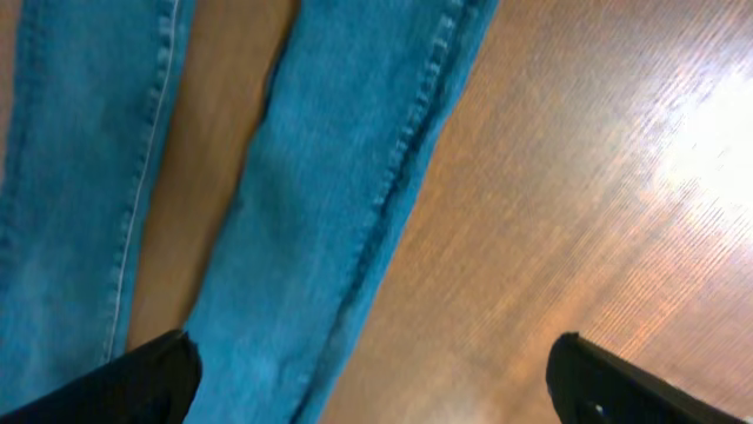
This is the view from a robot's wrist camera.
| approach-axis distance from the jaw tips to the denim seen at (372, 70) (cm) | 21 |
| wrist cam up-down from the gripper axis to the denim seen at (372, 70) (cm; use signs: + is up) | 5 |
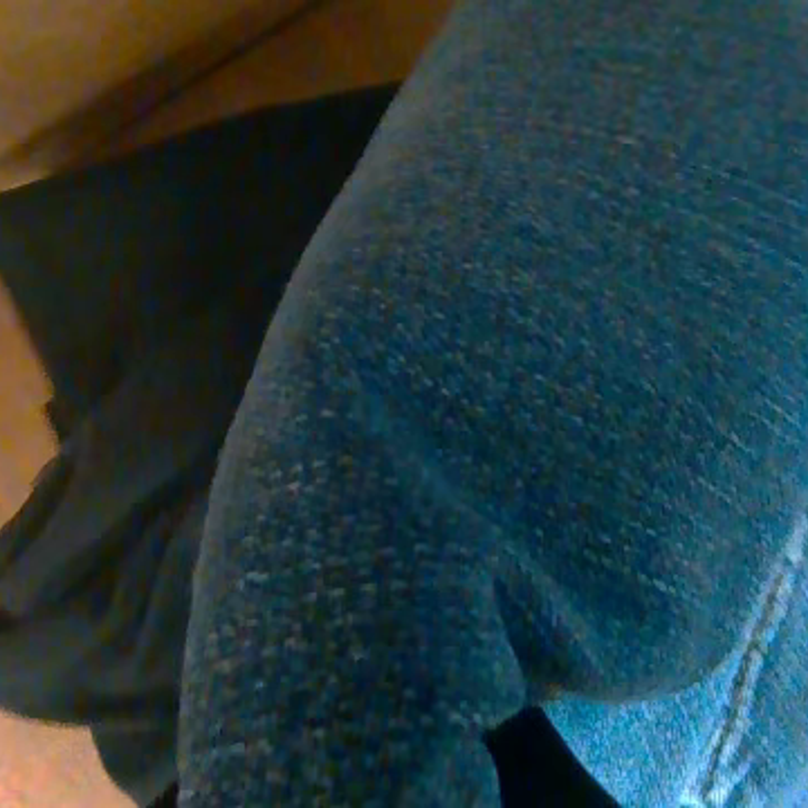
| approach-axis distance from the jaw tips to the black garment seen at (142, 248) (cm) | 20 |
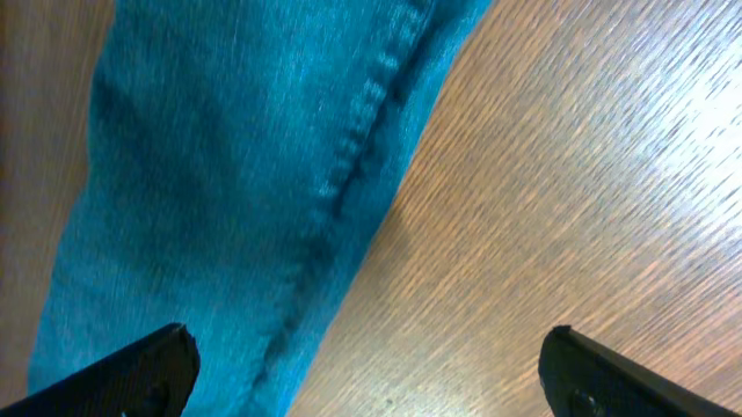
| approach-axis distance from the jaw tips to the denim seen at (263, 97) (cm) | 8 |
